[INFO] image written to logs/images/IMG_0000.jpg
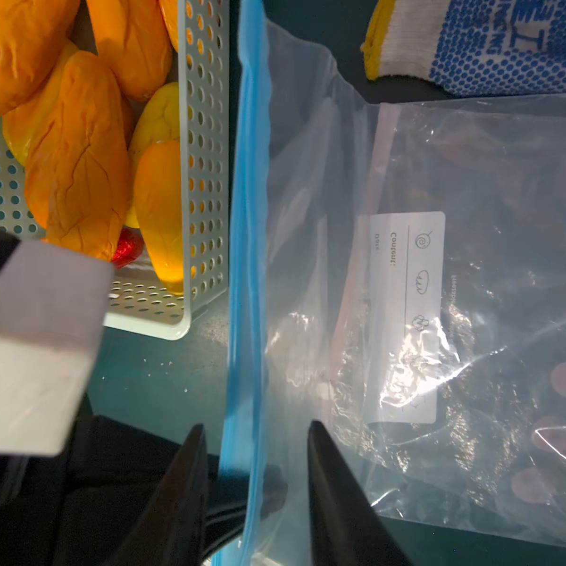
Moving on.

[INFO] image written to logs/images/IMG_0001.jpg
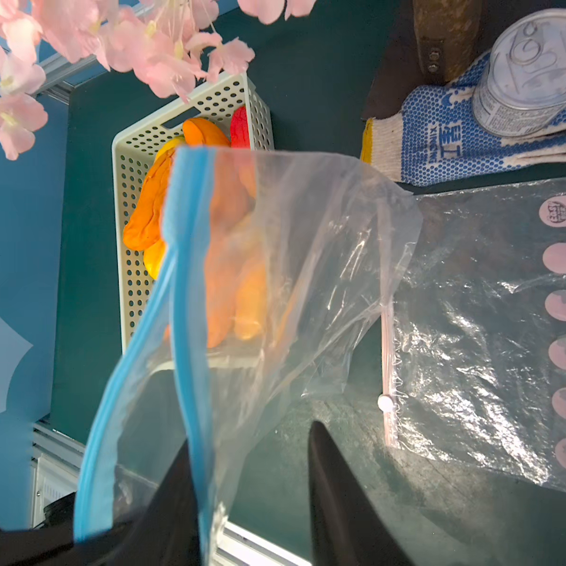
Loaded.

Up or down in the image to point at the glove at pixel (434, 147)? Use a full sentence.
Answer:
To line up on the glove at pixel (434, 147), the camera view shows the gripper should go up.
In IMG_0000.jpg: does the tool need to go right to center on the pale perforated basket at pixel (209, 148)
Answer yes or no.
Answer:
no
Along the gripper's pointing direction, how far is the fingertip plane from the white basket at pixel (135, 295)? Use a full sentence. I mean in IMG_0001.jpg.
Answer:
Moving straight along its axis, the tool tip reaches the level of the white basket at pixel (135, 295) after 346mm.
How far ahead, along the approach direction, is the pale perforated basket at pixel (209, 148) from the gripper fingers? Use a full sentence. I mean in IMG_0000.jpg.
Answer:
Along where the gripper points, the separation between its tips and the pale perforated basket at pixel (209, 148) is 184mm.
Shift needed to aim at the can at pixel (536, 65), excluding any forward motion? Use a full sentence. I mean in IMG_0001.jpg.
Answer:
To line the gripper up with the can at pixel (536, 65), it should move 228mm to the right and 108mm up.
